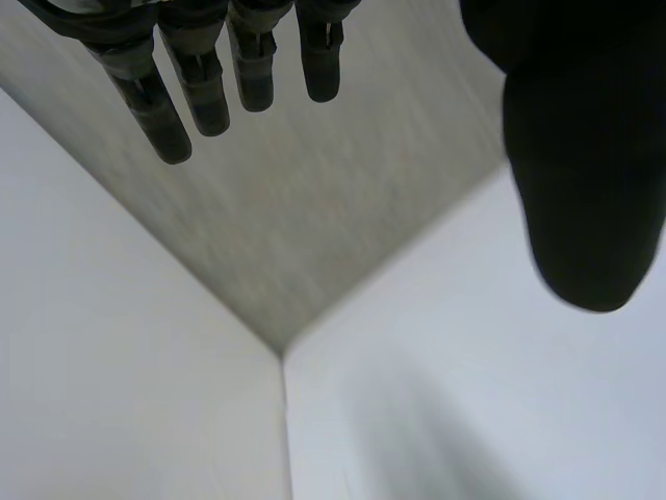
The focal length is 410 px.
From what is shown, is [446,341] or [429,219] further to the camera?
[429,219]

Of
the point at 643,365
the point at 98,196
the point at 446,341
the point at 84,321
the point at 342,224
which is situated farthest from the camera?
the point at 342,224

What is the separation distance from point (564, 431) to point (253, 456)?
12.81 inches

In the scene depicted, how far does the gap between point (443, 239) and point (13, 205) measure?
588 mm

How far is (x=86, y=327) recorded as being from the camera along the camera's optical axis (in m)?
0.399

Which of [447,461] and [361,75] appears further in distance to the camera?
[361,75]

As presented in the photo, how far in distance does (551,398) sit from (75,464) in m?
0.378

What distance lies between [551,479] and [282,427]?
364 mm

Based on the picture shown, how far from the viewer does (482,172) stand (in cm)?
74.3

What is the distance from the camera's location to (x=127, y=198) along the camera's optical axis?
0.654m

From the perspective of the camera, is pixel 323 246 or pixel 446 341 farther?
pixel 323 246

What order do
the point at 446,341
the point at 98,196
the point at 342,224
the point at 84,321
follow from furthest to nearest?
the point at 342,224, the point at 98,196, the point at 446,341, the point at 84,321

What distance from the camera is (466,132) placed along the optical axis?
28.22 inches

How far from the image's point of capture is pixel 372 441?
17.57 inches

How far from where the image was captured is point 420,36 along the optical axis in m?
0.658

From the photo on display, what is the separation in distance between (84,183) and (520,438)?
637 millimetres

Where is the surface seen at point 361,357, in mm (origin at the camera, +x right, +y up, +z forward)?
(39, -148, 581)

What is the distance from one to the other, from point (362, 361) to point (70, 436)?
357mm

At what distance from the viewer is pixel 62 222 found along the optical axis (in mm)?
487

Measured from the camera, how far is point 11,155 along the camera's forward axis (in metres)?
0.493

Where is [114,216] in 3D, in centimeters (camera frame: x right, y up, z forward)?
(-32.7, 5.6, 60.7)

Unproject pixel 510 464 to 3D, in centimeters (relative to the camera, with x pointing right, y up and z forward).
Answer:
(14.3, -17.1, 32.8)

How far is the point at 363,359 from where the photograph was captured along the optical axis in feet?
1.879
